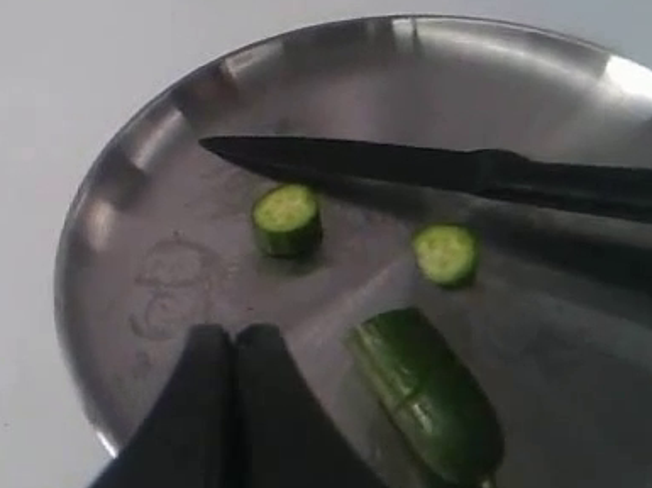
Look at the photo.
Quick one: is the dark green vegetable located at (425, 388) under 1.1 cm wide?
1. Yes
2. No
2
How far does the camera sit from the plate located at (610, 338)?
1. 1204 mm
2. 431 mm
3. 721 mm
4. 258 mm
4
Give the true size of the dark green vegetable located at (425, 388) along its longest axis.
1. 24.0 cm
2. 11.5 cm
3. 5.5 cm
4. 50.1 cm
3
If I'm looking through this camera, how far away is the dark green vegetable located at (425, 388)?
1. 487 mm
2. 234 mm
2
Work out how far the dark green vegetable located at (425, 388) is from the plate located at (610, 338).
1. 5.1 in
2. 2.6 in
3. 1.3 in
2
